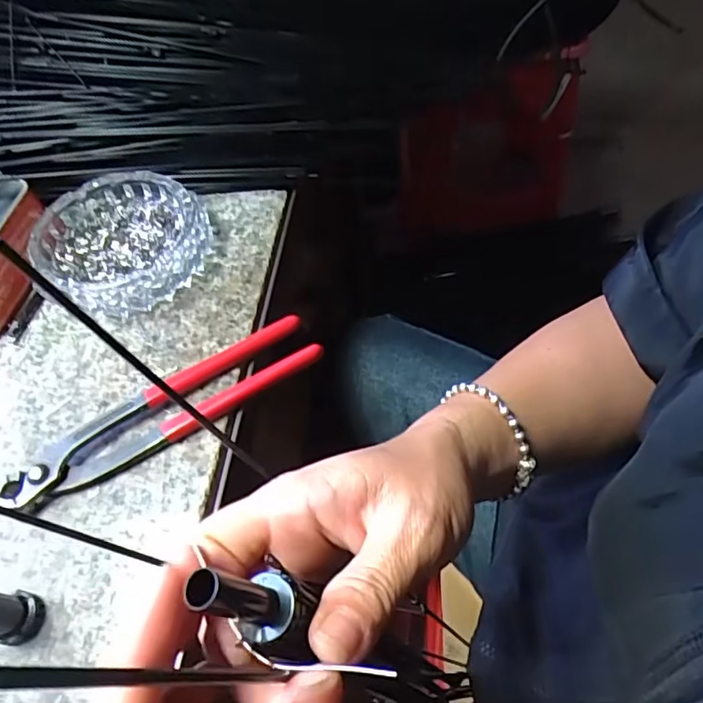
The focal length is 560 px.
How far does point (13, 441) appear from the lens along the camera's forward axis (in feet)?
1.108

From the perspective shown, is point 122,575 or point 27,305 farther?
point 27,305

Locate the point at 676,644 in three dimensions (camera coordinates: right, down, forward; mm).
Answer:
(129, 116, 222)

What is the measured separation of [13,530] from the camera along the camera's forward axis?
30.6 centimetres

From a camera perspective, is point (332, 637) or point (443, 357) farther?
point (443, 357)

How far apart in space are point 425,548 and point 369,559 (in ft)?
0.062

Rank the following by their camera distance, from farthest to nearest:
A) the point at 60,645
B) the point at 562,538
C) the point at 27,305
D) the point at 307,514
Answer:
the point at 27,305 > the point at 562,538 > the point at 60,645 > the point at 307,514

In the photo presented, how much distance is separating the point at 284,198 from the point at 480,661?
35.4 centimetres

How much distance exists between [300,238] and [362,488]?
41.53 inches

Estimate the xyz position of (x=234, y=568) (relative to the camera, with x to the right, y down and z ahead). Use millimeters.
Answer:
(-38, 70, 177)

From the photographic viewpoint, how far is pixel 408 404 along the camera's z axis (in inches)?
19.46

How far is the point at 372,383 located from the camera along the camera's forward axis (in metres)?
0.512

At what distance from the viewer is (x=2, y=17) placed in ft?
1.425

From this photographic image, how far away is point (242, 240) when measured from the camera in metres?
0.421

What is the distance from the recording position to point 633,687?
0.835 ft

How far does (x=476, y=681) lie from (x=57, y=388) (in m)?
0.318

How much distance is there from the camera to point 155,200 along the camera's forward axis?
16.77 inches

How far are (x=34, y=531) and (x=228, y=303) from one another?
0.596 ft

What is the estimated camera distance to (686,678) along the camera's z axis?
205 mm

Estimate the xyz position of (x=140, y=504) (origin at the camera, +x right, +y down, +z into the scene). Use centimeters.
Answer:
(-11.9, 8.7, 31.0)

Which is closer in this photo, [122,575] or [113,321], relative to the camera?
[122,575]

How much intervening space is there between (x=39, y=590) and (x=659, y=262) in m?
0.383

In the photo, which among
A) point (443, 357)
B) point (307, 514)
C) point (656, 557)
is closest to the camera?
point (307, 514)
